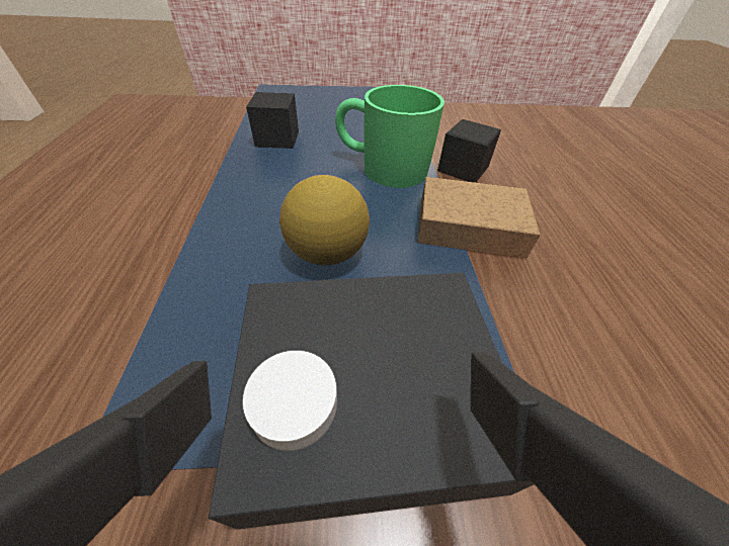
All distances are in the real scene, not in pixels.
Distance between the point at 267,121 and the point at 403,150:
6.5 inches
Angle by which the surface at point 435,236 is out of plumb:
0°
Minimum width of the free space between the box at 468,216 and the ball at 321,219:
1.8 inches
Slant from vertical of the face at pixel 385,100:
0°
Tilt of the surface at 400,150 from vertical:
1°
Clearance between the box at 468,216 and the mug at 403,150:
0.9 inches
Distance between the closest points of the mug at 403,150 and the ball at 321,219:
3.2 inches
